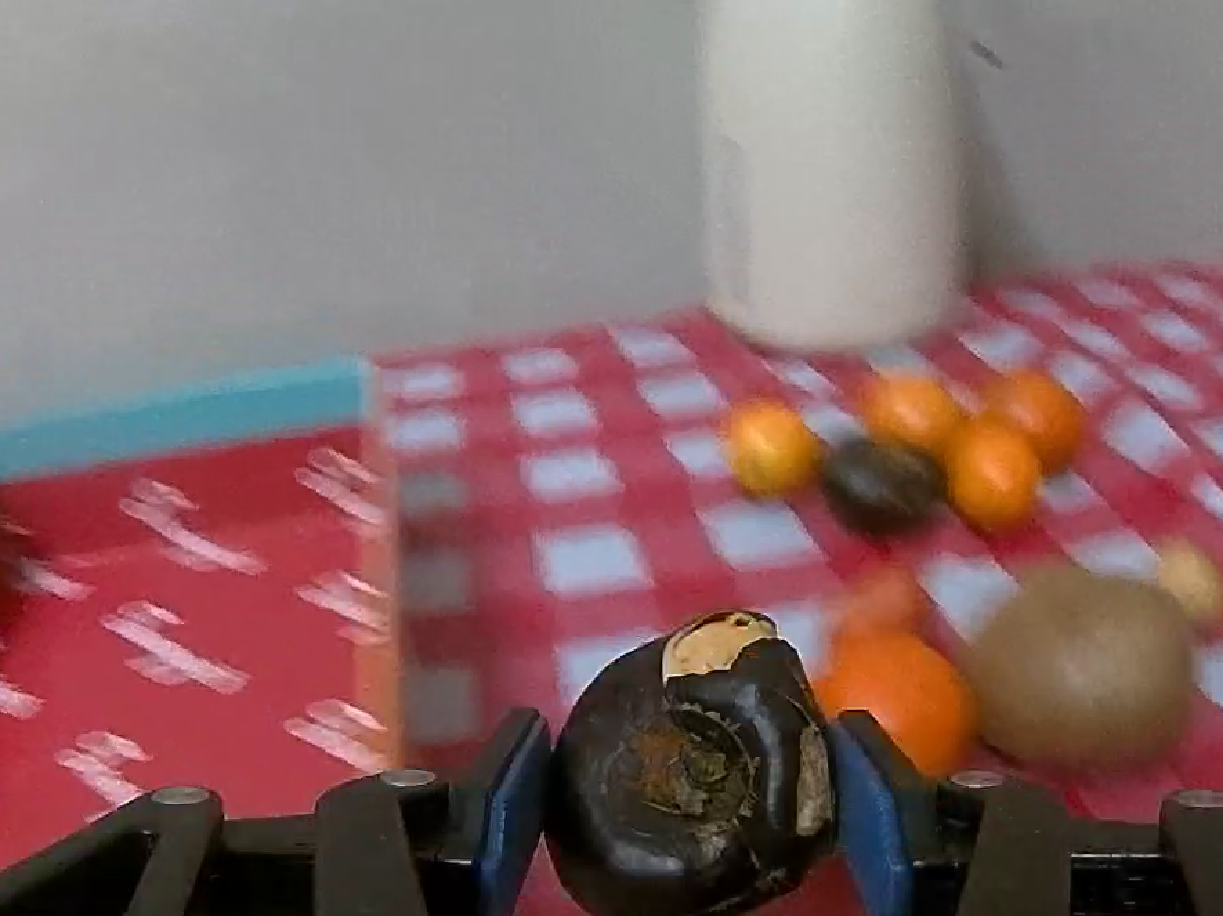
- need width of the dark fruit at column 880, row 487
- The true width of the dark fruit at column 880, row 487 is 39mm.
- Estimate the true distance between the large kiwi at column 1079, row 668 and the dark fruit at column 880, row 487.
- The real-world distance between the large kiwi at column 1079, row 668 and the dark fruit at column 880, row 487 is approximately 121mm.
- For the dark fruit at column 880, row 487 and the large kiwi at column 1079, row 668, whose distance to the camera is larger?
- In this photo, of the dark fruit at column 880, row 487 and the large kiwi at column 1079, row 668, the more distant one is the dark fruit.
